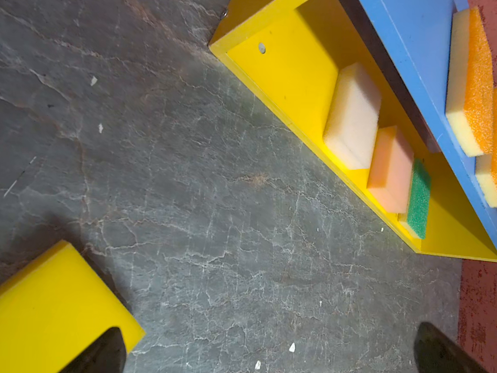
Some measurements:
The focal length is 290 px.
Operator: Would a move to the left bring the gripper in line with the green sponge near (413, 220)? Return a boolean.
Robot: False
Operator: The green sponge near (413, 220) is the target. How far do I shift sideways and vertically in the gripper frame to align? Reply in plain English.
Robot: Aligning the claw with the green sponge near (413, 220) in the end effector's frame takes 23.8 centimetres to the right and 18.9 centimetres down.
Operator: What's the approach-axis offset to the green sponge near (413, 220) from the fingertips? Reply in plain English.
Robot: The green sponge near (413, 220) lies ahead of the gripper tips, along the gripper axis, by 33.1 centimetres.
